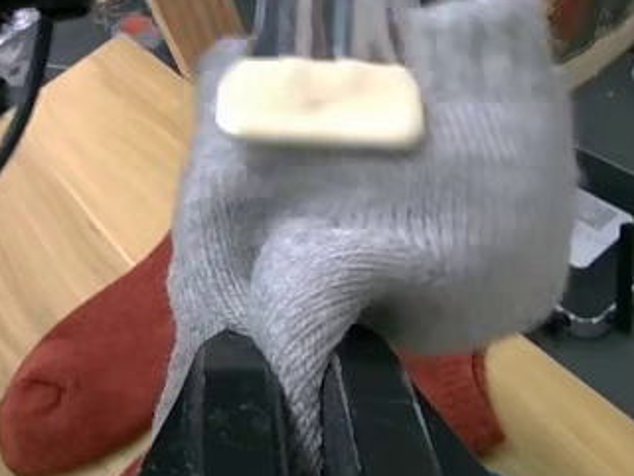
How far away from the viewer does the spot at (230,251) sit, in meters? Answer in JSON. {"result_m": 0.093}
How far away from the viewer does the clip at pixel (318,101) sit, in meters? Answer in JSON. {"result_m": 0.090}
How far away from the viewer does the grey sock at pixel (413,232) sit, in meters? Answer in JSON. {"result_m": 0.088}
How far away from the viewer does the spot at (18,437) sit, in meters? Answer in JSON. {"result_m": 0.328}
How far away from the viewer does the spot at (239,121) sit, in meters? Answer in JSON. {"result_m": 0.091}
